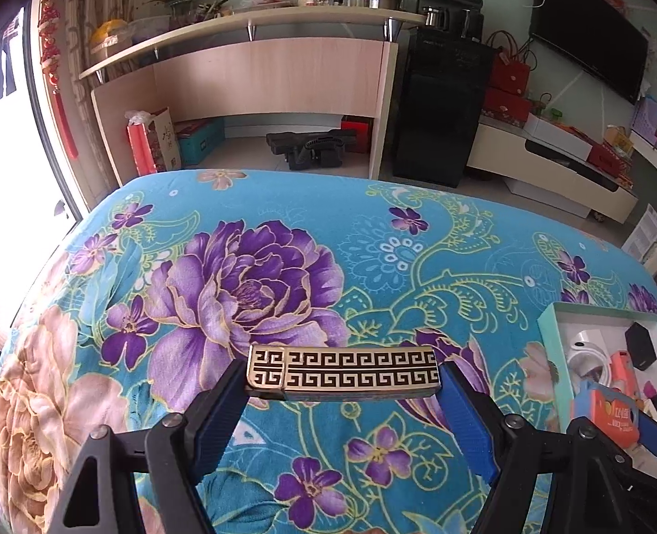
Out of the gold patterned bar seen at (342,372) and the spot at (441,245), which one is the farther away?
The spot at (441,245) is farther.
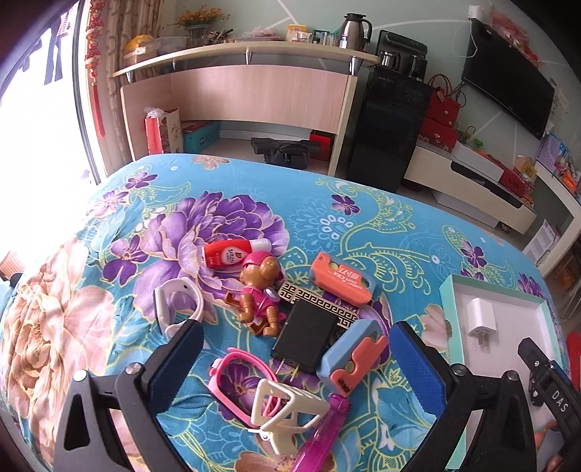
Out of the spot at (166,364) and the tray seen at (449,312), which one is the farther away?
The tray seen at (449,312) is farther.
